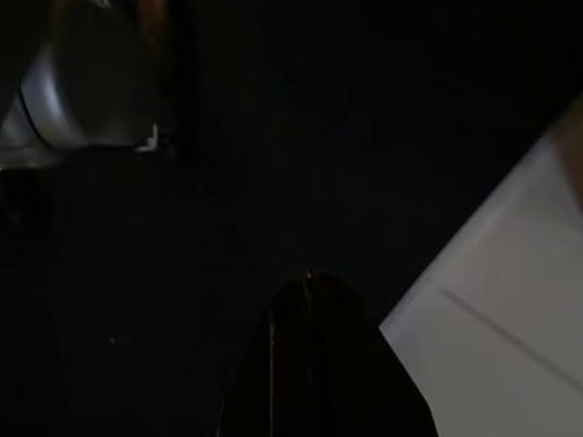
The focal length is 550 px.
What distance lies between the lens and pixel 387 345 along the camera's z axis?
84 millimetres

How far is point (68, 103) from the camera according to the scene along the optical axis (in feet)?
0.789

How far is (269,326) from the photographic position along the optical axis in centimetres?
8.4

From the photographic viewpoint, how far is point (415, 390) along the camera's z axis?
0.078 metres

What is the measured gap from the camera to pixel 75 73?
24.3cm

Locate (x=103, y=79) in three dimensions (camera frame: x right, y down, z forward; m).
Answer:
(-0.095, -0.070, 0.268)

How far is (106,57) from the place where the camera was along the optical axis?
0.270m

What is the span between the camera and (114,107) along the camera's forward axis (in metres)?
0.284

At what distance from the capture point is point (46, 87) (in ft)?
0.755

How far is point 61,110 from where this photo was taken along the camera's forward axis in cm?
23.8
